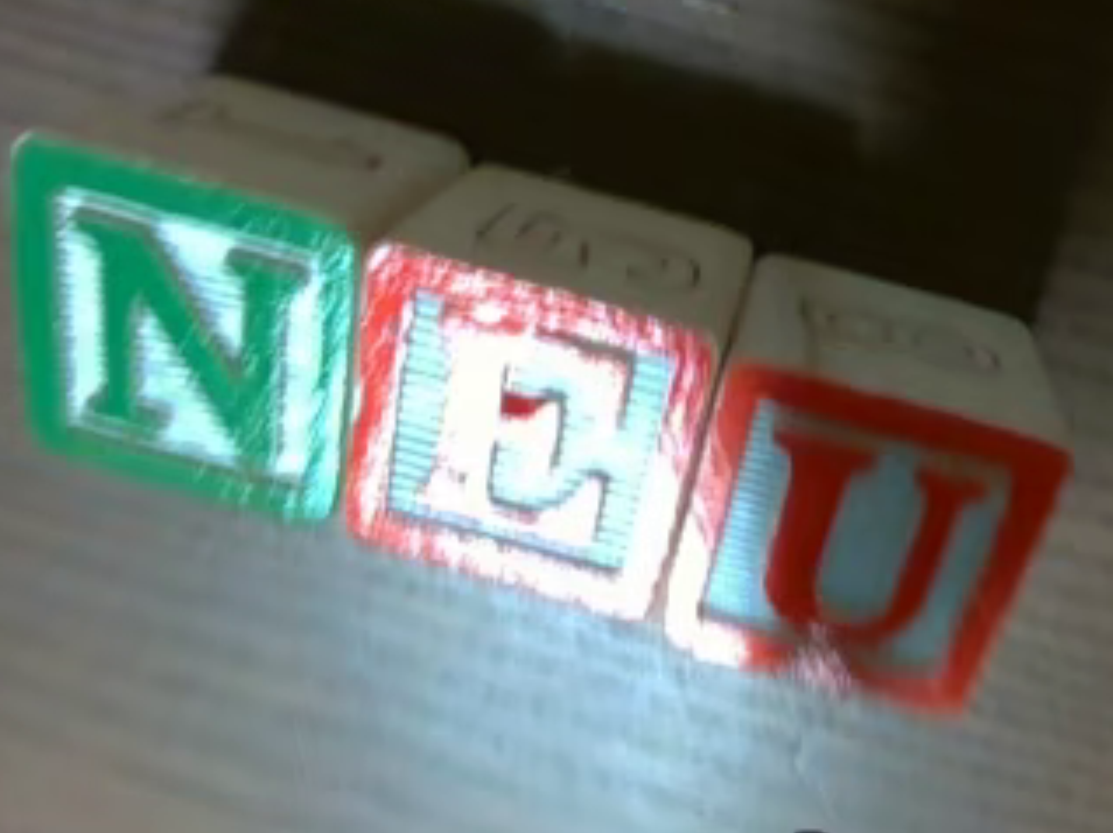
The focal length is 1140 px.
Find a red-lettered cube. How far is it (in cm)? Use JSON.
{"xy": [547, 292], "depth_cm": 9.2}
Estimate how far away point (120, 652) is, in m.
0.15
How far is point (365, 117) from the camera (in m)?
0.12
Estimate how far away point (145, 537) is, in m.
0.14
